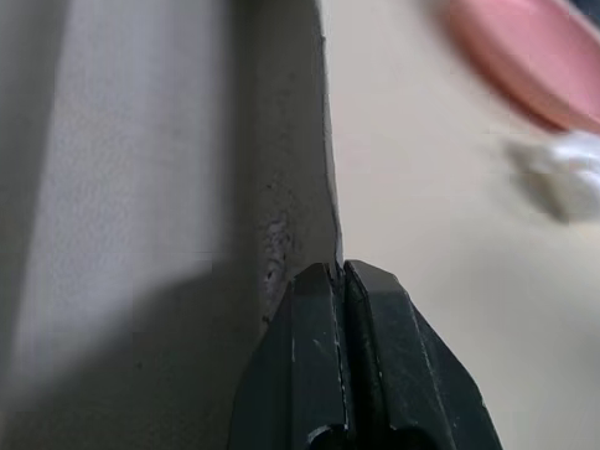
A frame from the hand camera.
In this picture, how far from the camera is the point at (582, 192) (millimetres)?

roughly 269mm

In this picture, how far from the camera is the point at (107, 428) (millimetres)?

roughly 88mm

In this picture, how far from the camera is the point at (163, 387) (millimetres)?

roughly 97mm

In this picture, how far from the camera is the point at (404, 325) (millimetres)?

roughly 70mm

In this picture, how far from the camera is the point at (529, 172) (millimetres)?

roughly 300mm

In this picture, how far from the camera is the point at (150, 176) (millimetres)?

roughly 132mm

